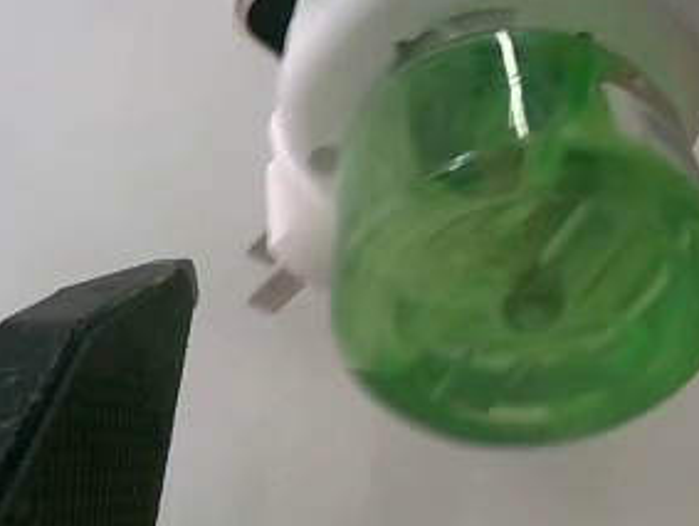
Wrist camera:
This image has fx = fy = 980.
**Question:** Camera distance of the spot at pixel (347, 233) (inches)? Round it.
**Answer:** About 4 in

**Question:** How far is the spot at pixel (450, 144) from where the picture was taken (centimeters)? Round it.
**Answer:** About 10 cm

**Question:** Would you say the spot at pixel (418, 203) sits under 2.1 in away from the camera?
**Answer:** No

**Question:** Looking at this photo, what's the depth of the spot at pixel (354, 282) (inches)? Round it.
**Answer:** About 4 in

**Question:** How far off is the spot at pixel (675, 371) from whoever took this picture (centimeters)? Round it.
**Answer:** About 11 cm

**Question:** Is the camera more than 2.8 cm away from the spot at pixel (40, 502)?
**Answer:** Yes

